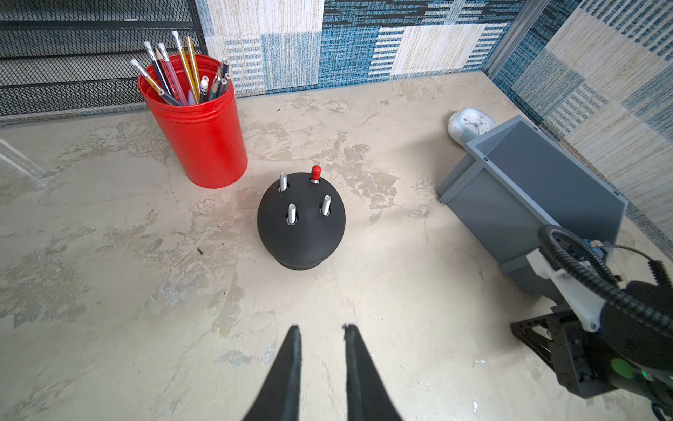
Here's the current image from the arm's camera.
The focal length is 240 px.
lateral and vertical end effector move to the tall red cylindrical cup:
Left 155 mm, then up 33 mm
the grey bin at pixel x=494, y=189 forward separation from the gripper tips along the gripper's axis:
261 mm
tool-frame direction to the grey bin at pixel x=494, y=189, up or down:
Down
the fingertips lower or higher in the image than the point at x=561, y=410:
Higher
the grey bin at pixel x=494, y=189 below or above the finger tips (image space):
Above
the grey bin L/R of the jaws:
Right
